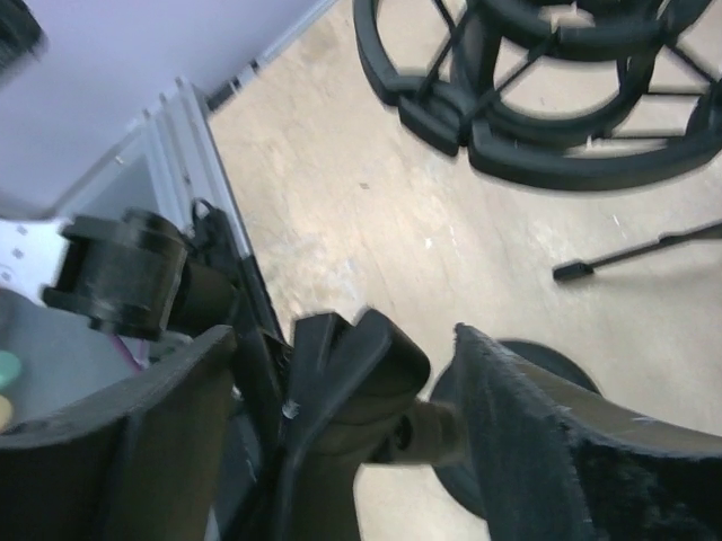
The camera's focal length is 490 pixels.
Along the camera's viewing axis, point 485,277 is 0.336 m out.
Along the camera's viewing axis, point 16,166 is 0.574 m out.
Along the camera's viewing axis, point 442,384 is 0.326 m out.
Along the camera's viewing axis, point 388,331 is 0.114 m out.
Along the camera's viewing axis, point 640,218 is 0.298 m out.
